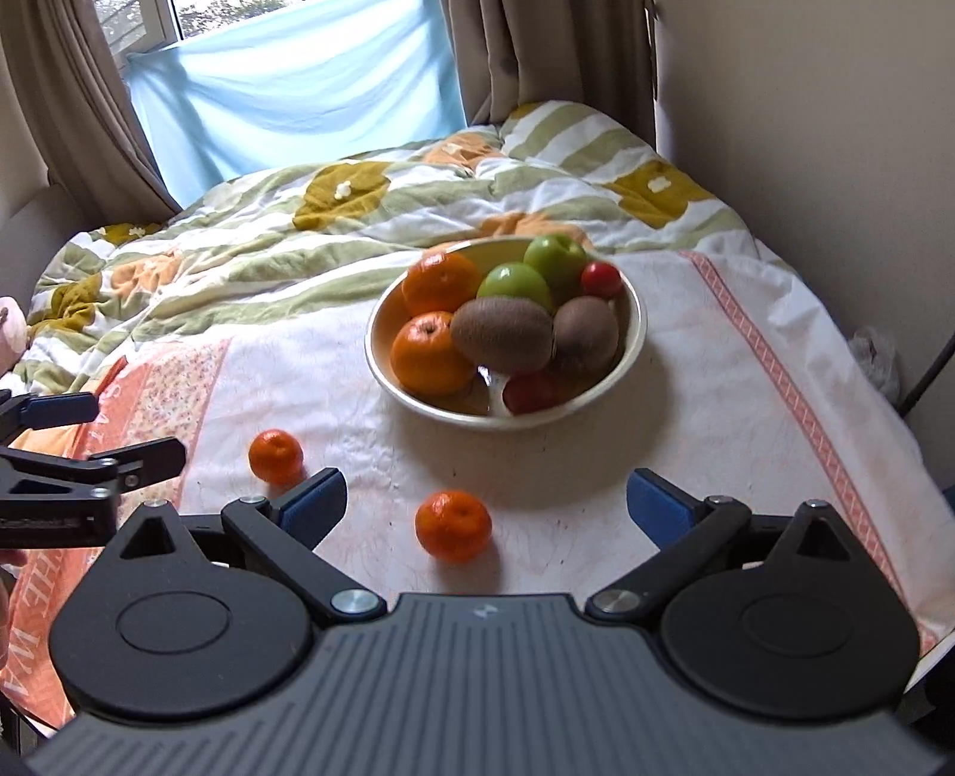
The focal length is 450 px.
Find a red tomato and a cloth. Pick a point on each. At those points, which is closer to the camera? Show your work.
Red tomato: pixel (601, 279), depth ≈ 31.1 cm
Cloth: pixel (336, 79), depth ≈ 122.1 cm
Comparison: 31.1 < 122.1
Answer: red tomato
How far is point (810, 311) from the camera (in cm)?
28.4
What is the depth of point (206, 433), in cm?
31.8
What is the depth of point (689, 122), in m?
1.05
